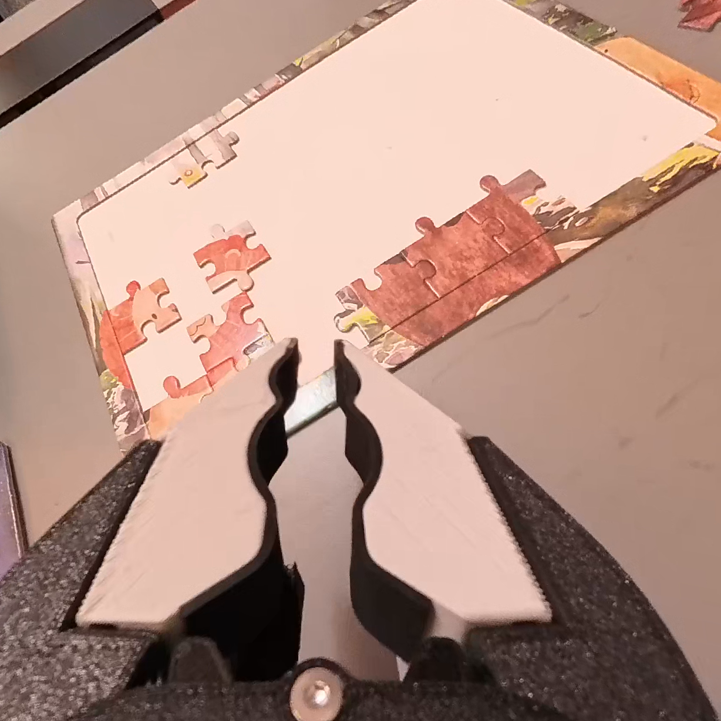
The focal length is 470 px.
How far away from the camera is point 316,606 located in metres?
0.156

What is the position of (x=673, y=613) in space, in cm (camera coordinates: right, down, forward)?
(8.8, 7.3, 13.8)

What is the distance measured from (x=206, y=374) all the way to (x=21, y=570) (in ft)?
0.493

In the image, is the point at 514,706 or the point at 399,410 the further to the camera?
the point at 399,410

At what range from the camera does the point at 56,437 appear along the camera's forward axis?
213mm

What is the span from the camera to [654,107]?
8.84 inches

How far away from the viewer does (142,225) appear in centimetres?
26.8

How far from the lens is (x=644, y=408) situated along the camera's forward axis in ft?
0.544

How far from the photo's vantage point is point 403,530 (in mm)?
75

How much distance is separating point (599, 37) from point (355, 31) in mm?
136

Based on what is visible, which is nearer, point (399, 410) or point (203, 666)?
point (203, 666)

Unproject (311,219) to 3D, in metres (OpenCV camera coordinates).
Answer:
(-0.026, -0.069, 0.240)

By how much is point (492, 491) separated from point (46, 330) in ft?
0.840

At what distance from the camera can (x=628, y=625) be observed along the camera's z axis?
0.063m

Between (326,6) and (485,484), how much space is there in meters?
0.349

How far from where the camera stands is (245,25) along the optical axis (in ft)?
1.110
